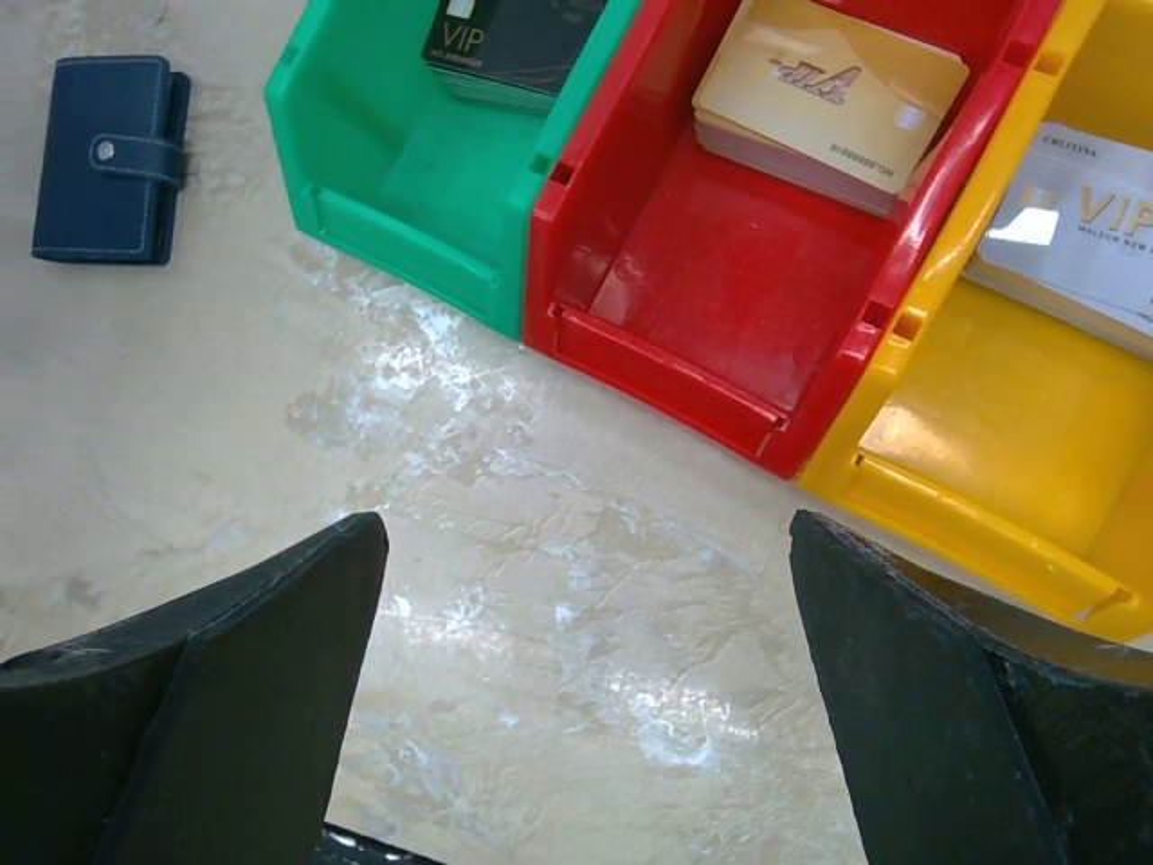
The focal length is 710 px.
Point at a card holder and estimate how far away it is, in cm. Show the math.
Position in the image: (118, 116)
Edges: (102, 261), (128, 56)
Span in pixels = sqrt((128 - 102)^2 + (261 - 56)^2) = 207 px
True span ≈ 10.6 cm
Depth = focal length * true span / span in pixels = 710 * 10.6 / 207 = 36.4 cm
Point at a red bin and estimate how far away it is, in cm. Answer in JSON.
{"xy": [730, 296], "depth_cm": 30.0}
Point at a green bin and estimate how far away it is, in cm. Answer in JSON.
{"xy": [415, 179], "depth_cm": 33.7}
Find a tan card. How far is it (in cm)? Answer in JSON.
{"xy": [854, 94], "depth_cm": 26.5}
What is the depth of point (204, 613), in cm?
9.0
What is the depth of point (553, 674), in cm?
31.1
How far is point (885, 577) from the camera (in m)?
0.103
